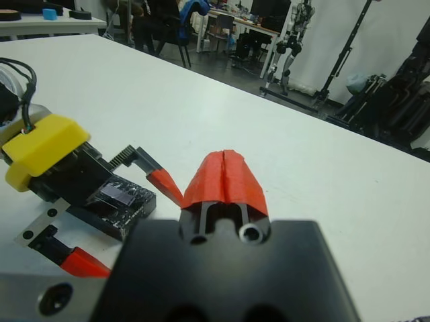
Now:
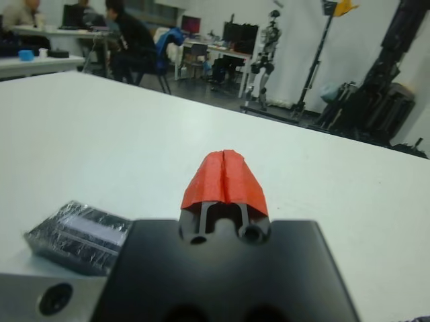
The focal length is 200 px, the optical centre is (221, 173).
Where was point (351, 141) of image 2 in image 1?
[362, 137]
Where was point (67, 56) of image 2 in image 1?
[89, 18]
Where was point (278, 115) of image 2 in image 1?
[298, 102]
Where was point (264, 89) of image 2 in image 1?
[287, 72]
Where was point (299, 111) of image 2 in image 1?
[322, 100]
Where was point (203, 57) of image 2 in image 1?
[228, 30]
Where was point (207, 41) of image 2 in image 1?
[234, 13]
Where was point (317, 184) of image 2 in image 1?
[314, 175]
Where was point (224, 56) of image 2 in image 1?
[251, 30]
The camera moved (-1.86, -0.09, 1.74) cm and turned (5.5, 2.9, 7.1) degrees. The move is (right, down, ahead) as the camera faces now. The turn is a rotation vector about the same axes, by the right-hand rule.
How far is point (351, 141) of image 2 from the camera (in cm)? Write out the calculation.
In image 1: (362, 137)
Lens distortion: small
Without the rotation = (362, 137) rotated by (-5.5, -2.9, -7.1) degrees = (341, 142)
Disparity in x = 341 − 351 = -10 px
Pixels from centre = 341 − 221 = 120 px
Depth = (focal length × move right − pixels from centre × move ahead) ÷ disparity = (200 × (-1.86) − 120 × 1.74) ÷ (-10) = (-372 − 208.8) ÷ (-10) = -580.8 ÷ (-10) = 58.1 cm
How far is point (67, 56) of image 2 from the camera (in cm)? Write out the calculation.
In image 1: (89, 18)
Lens distortion: small
Without the rotation = (89, 18) rotated by (-5.5, -2.9, -7.1) degrees = (66, 59)
Disparity in y = 59 − 56 = 3 px, too small to triangulate
Estimated depth ≈ 100.7 cm
